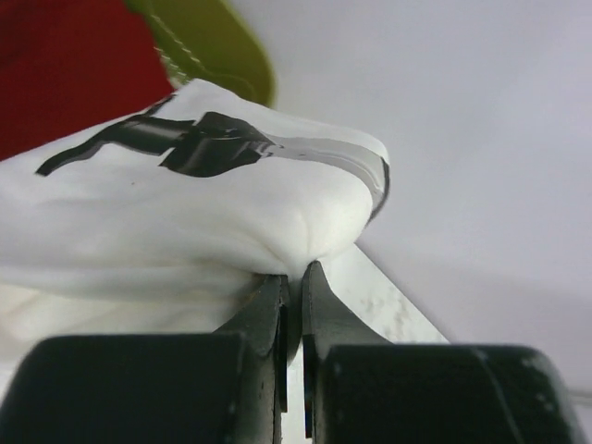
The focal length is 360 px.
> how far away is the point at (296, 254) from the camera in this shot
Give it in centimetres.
13 centimetres
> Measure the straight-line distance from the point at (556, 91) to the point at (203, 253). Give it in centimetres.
40 centimetres
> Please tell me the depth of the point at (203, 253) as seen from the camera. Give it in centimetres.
14 centimetres
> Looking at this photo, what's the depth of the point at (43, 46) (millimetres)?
393 millimetres
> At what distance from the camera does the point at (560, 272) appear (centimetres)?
57 centimetres
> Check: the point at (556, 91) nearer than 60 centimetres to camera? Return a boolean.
true
